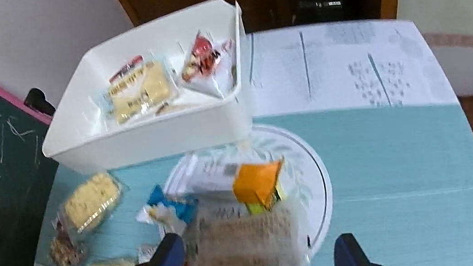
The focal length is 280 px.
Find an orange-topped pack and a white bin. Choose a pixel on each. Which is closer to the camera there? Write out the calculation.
Orange-topped pack: at (258, 186), depth ≈ 26.8 cm
White bin: at (149, 143), depth ≈ 32.1 cm
Compare the depths: 26.8 < 32.1
Answer: orange-topped pack
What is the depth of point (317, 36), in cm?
41.6
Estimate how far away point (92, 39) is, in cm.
108.4
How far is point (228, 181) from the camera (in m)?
0.31
